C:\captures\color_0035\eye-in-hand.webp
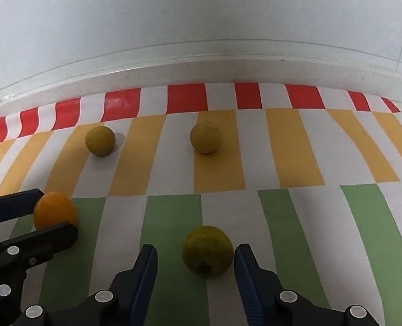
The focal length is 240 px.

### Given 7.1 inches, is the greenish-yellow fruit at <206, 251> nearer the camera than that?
Yes.

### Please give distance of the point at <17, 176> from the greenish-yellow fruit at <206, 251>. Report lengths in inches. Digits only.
8.4

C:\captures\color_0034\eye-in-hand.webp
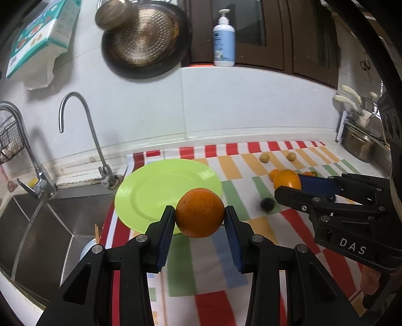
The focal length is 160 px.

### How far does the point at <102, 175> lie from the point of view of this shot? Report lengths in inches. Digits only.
12.5

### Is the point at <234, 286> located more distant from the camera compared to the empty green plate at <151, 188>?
No.

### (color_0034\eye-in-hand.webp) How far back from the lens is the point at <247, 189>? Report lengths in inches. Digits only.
12.4

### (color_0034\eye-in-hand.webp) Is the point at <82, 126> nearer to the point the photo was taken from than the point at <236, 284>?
No.

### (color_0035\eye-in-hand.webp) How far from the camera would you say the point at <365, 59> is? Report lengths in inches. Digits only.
9.8

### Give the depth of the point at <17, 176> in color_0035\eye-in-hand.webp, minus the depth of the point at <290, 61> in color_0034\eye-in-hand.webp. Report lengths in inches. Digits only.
-7.3

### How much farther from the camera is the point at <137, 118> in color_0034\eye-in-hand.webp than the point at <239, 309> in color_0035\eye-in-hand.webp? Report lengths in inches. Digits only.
10.6

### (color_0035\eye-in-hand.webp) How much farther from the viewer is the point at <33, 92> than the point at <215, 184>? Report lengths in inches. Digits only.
3.2

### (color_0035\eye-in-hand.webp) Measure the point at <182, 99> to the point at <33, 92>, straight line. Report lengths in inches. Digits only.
7.9

